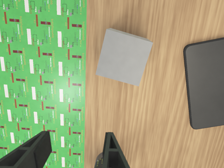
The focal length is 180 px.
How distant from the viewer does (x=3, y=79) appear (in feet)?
3.361

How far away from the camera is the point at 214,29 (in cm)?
25.2

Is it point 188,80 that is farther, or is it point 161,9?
point 188,80

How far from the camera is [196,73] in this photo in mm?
266

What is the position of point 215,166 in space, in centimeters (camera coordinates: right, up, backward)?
(19.4, -15.6, -32.7)

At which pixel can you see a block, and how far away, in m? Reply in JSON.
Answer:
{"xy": [123, 56], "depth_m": 0.218}

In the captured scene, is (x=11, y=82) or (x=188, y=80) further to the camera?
(x=11, y=82)

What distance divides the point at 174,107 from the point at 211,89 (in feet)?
0.207

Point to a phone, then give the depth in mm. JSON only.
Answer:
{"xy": [209, 82], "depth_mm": 269}

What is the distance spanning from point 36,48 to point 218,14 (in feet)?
2.939

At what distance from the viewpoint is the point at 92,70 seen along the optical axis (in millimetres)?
286

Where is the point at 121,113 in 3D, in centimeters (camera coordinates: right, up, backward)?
(1.7, -5.0, -30.6)

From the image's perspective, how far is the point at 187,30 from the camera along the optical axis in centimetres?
25.5

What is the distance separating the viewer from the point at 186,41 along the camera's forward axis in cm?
26.0

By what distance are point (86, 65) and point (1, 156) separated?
1.233m

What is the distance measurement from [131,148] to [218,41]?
0.226 meters

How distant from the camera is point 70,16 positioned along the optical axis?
892mm

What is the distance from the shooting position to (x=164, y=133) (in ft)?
1.025
